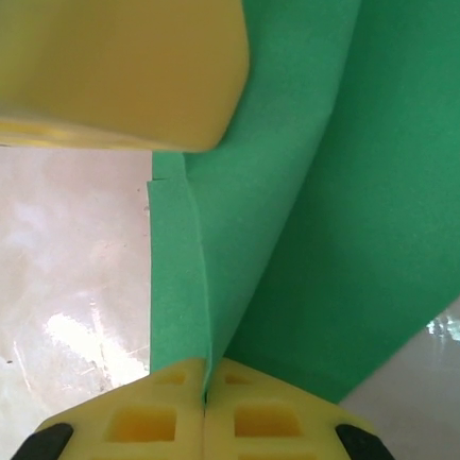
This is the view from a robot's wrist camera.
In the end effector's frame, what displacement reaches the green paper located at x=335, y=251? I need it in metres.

The gripper should go 0.029 m right, 0.026 m up and 0.012 m forward.

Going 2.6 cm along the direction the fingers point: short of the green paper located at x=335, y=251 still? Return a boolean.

False

